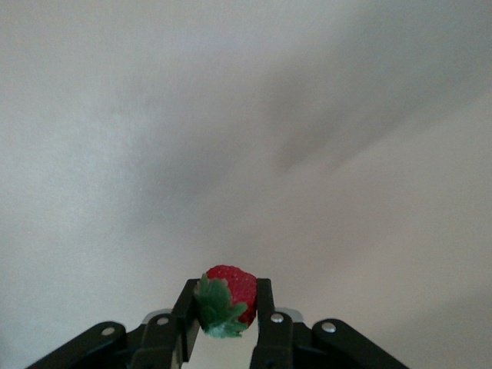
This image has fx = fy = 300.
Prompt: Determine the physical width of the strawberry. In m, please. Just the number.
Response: 0.027

